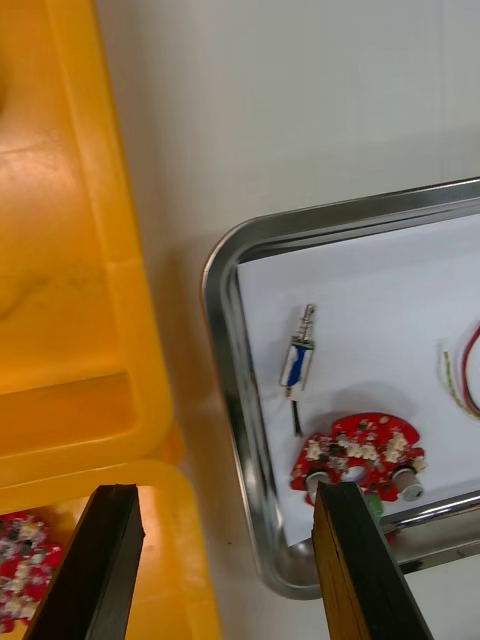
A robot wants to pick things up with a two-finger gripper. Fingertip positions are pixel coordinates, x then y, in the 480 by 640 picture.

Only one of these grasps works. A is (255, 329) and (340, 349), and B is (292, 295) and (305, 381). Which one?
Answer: A

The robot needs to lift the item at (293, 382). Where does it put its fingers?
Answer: [[265, 349], [323, 357]]

